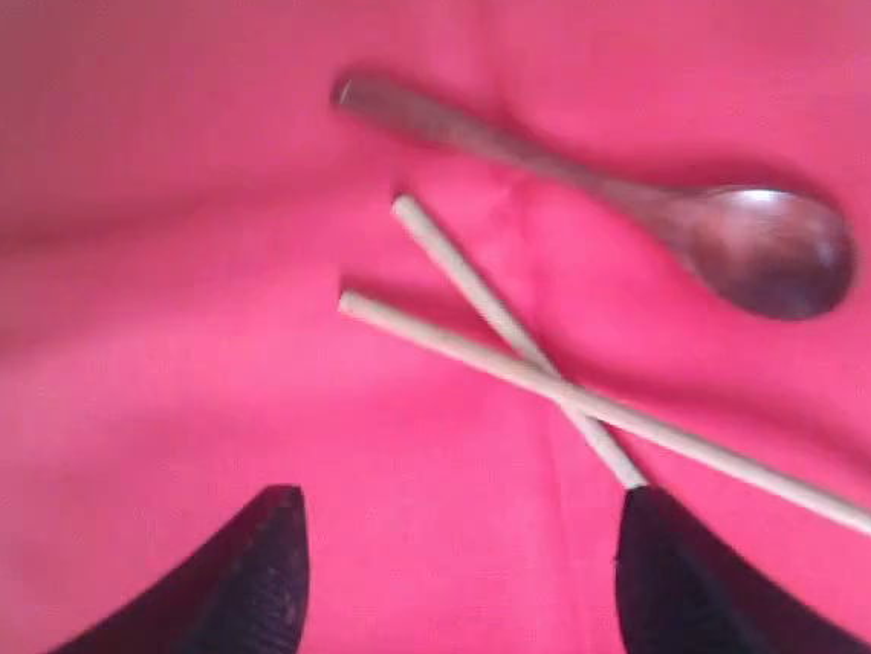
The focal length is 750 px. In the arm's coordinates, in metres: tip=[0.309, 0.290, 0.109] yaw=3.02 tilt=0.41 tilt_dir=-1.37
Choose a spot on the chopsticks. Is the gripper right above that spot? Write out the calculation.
Chopsticks: pixel (561, 393)
Where the gripper would land: (509, 450)
Offset right in the picture ≈ 0.016 m
Offset up in the picture ≈ 0.019 m
Picture right, in the arm's axes = (cos(yaw), sin(yaw)) = (cos(3.02), sin(3.02)) = (-0.993, 0.121)
Picture up, in the arm's axes = (-sin(yaw), cos(yaw)) = (-0.121, -0.993)
Move = offset right × picture right + offset up × picture up = 0.016 × (-0.993, 0.121) + 0.019 × (-0.121, -0.993) = (-0.018, -0.017) m
New position = tip + move = (0.309, 0.290) + (-0.018, -0.017) = (0.291, 0.273) m
Distance to move = √((-0.018)² + (-0.017)²) = 0.025 m
Lined up (within 0.02 m)? 0.025 ≥ 0.02, so no
